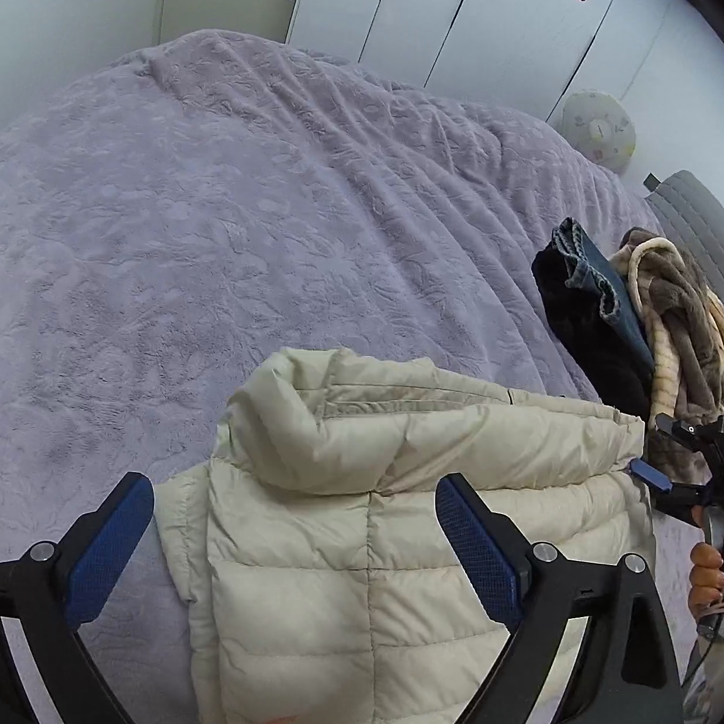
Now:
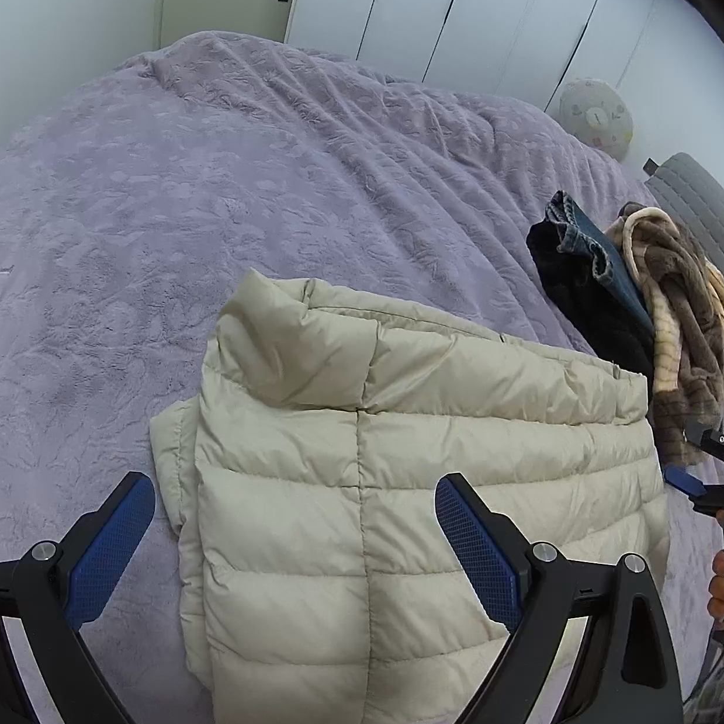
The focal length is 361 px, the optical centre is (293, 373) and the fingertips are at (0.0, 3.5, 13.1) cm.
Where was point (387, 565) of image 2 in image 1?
[392, 640]
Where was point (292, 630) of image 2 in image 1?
[302, 699]
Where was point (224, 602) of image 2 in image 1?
[241, 682]
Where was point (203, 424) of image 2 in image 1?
[214, 518]
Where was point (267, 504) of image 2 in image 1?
[281, 596]
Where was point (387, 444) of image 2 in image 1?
[398, 529]
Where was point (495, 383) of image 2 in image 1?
[515, 462]
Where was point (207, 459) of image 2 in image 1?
[221, 554]
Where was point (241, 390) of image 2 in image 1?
[251, 479]
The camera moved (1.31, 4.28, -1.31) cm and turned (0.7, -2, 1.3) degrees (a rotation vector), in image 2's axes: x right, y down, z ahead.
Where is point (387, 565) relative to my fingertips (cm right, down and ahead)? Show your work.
Same point in image 1: (392, 640)
Lens distortion: too large to triangulate
Estimated depth ≈ 15.7 cm
Right of the camera ≈ 4.7 cm
Down from the camera ≈ 9.6 cm
Offset = (right, down, depth) − fingertips = (4.7, 9.6, 15.7) − (0.0, 3.5, 13.1) = (4.7, 6.1, 2.6) cm
Between the fingers? no
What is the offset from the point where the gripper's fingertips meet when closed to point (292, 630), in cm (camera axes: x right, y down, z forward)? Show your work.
Same point in image 1: (302, 699)
Lens distortion: too large to triangulate
Estimated depth ≈ 13.7 cm
Right of the camera ≈ 0.0 cm
Down from the camera ≈ 11.9 cm
Offset = (right, down, depth) − fingertips = (0.0, 11.9, 13.7) − (0.0, 3.5, 13.1) = (0.0, 8.4, 0.6) cm
Between the fingers? no
